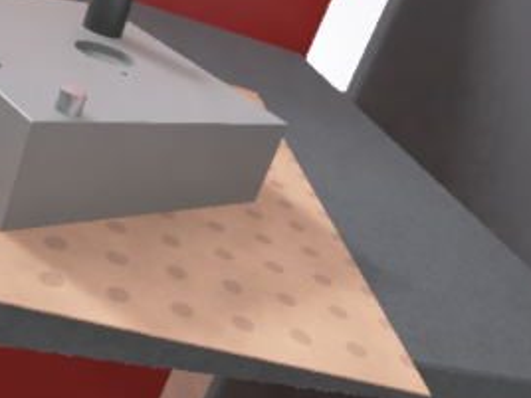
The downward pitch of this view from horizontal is 22°.
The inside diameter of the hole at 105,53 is 43 mm.
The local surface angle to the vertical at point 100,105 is 90°.
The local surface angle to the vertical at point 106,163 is 0°.
